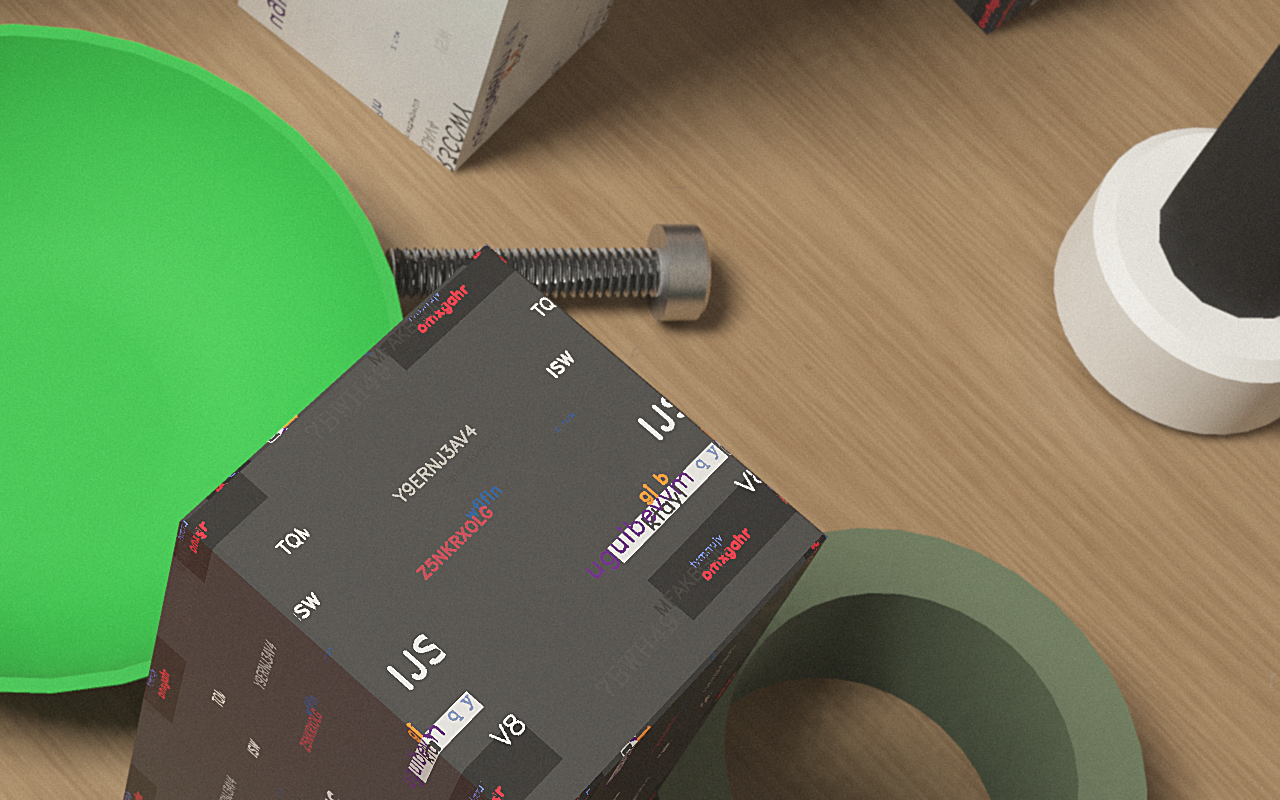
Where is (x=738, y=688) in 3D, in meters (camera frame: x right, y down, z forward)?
(0.022, 0.063, 0.632)

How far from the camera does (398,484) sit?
0.432 m

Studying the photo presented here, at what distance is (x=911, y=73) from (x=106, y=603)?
25.4cm

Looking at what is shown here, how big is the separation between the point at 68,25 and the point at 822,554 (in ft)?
0.741

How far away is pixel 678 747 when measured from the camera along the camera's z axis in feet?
1.657

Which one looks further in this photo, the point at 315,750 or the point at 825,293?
the point at 825,293

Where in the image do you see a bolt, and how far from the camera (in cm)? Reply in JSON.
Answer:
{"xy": [587, 270], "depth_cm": 66.9}

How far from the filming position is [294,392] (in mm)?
638

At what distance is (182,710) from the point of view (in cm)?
47.4

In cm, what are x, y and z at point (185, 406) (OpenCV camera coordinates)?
(-10.1, 0.1, 64.3)

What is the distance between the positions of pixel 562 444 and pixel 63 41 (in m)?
0.241

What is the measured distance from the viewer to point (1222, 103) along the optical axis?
29.76 inches

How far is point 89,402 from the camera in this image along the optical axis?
25.15 inches

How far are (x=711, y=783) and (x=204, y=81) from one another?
193 millimetres

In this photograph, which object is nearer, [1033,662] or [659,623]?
[659,623]

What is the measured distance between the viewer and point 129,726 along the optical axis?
0.611 metres

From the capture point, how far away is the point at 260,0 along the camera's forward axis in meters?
0.692
